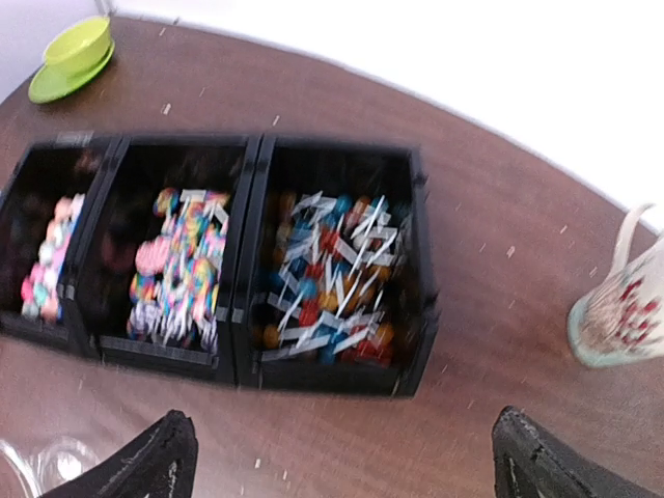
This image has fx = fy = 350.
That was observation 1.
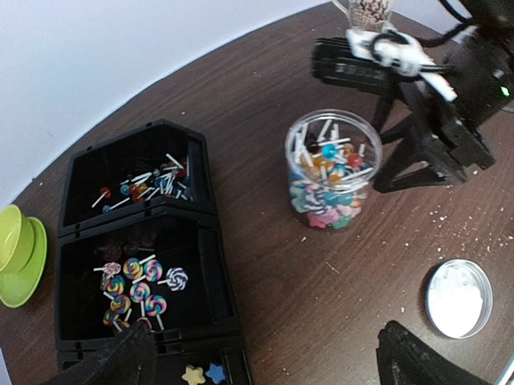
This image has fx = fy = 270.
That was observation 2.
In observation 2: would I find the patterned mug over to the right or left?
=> Right.
